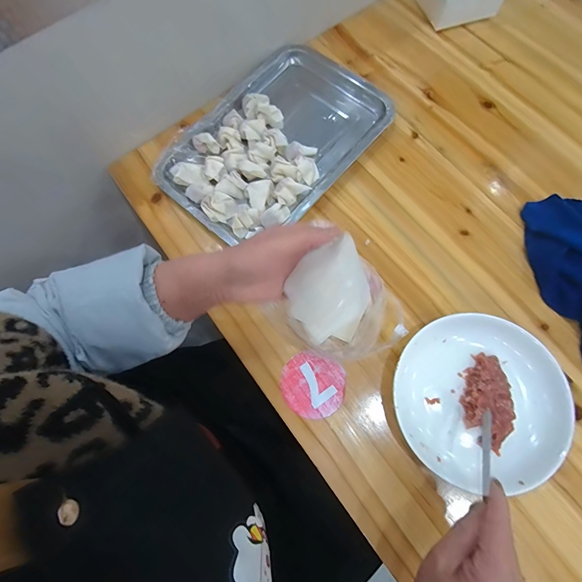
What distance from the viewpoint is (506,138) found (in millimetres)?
474

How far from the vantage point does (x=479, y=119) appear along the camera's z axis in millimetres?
484

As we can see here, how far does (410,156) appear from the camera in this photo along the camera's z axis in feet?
1.52

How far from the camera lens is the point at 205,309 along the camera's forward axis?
33.3 centimetres

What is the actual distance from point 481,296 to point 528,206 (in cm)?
13.6

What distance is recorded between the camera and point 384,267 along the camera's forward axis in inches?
16.71

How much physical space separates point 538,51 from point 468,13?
125 mm

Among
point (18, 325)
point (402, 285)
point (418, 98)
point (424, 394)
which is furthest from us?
point (418, 98)

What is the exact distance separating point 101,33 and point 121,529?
46.1cm

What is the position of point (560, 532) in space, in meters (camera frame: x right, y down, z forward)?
(0.269, 0.241, 0.339)

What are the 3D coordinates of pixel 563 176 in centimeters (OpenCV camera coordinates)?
(37.0, -15.5, 45.8)

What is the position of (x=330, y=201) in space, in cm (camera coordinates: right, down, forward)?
(5.3, -12.0, 45.1)

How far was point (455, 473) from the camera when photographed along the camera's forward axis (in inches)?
13.29

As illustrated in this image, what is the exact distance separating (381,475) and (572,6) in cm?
77.5

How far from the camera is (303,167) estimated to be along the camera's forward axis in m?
0.44

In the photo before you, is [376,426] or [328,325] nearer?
[328,325]

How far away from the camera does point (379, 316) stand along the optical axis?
0.38 m

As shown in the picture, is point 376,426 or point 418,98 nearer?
point 376,426

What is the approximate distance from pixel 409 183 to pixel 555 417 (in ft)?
1.03

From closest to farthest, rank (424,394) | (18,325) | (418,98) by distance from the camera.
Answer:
(18,325)
(424,394)
(418,98)

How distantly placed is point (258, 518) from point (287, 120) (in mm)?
494

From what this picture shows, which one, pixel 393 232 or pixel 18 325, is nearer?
pixel 18 325

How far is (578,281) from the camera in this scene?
0.38 m
